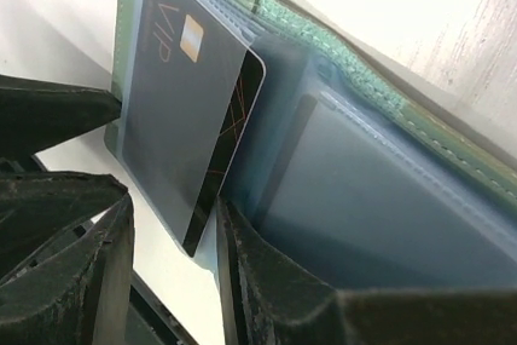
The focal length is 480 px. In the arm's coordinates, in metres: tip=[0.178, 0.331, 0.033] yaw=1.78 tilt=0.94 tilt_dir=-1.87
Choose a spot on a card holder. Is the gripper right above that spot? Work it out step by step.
Card holder: at (350, 177)
Where the gripper would land: (195, 203)
Gap right in the image ~ 0.052 m
Gap up in the image ~ 0.031 m
Image right, in the arm's axes = (cos(yaw), sin(yaw)) = (cos(1.78), sin(1.78)) = (-0.208, 0.978)
Image up, in the arm's axes = (-sin(yaw), cos(yaw)) = (-0.978, -0.208)
Move = gap right * image right + gap up * image up = 0.052 * (-0.208, 0.978) + 0.031 * (-0.978, -0.208) = (-0.041, 0.044) m
Target = tip + move = (0.178, 0.331) + (-0.041, 0.044) = (0.137, 0.375) m
Distance to move = sqrt((-0.041)**2 + 0.044**2) = 0.060 m
Lined up (within 0.02 m)? 0.060 >= 0.02, so no
